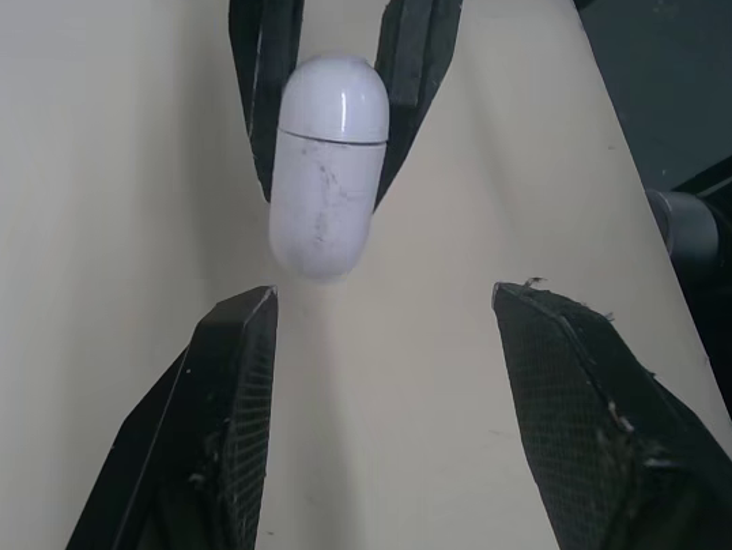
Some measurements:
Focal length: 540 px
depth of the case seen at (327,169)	4 in
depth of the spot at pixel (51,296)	7 in
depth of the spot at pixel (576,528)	3 in
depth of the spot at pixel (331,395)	8 in
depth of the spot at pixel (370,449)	7 in
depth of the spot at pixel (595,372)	3 in
